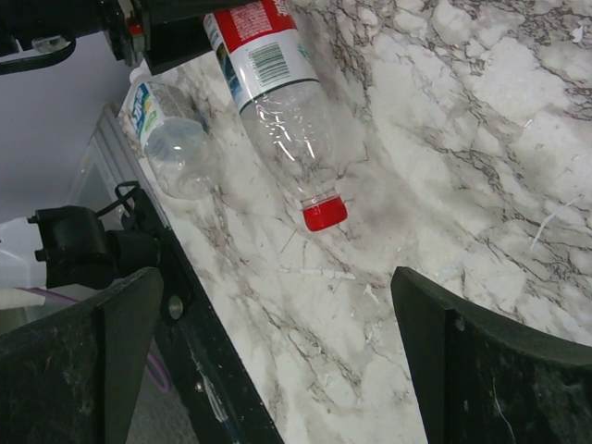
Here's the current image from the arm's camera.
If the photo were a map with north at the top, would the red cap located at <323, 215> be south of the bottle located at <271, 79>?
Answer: Yes
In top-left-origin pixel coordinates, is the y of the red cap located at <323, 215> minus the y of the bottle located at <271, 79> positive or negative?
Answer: Positive
